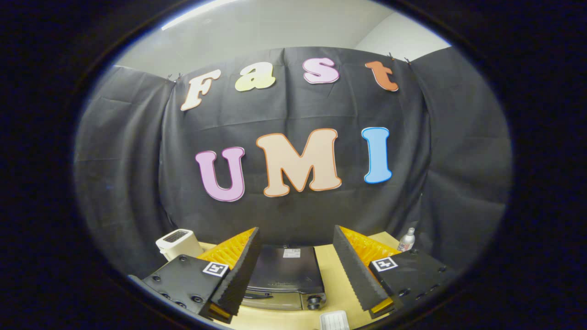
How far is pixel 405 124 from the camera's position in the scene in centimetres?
65.6

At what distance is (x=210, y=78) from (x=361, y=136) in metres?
0.99

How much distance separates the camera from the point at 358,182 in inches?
27.02

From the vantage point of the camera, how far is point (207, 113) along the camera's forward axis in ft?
2.20

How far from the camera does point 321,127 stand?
66.7cm

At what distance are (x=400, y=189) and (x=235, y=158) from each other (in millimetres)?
874

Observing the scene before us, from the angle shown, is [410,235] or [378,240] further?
[378,240]

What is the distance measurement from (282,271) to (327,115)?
725 mm

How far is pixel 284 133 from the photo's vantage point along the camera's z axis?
66.7 cm

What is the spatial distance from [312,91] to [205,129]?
61.0 cm

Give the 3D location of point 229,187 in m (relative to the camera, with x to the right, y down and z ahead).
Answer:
(-0.342, 0.096, 0.703)

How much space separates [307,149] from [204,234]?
83.7 centimetres

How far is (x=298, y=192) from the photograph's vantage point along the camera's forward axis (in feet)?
2.26

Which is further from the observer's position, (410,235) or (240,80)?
(240,80)

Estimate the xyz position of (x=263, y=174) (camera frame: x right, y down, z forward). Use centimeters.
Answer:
(-15.3, 1.8, 68.3)

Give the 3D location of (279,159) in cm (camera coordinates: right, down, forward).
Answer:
(-7.7, -5.8, 66.9)

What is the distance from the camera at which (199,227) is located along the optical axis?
28.19 inches

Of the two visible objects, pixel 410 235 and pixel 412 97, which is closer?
pixel 410 235

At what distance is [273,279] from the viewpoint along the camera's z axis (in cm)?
26.0

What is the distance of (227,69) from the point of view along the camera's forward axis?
65.8cm

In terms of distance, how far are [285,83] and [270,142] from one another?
14.84 inches
